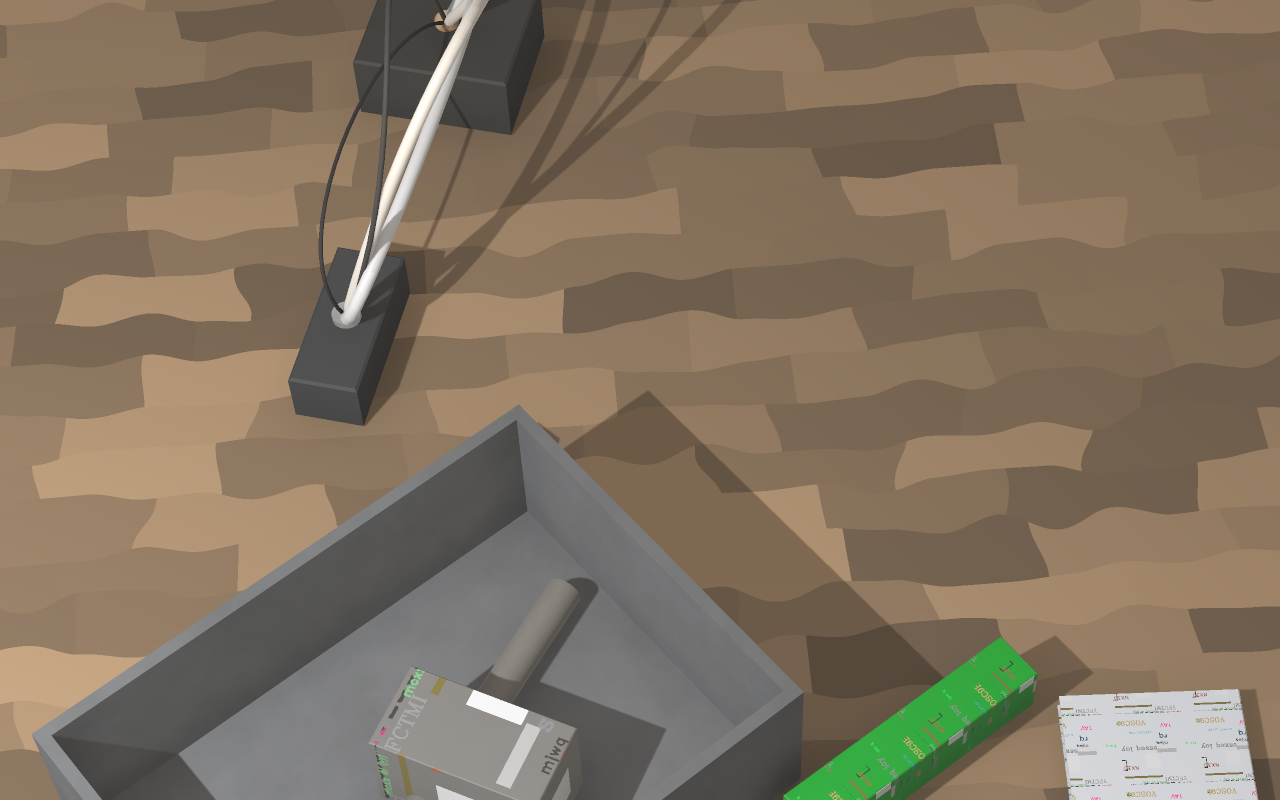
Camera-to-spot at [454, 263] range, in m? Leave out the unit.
2.13
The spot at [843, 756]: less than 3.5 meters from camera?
yes
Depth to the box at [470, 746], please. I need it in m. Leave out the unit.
1.79
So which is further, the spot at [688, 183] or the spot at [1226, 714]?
spot at [688, 183]
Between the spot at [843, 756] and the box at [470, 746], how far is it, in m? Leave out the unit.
0.25
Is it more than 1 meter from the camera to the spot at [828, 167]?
yes
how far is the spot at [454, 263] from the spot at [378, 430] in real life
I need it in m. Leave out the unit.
0.17
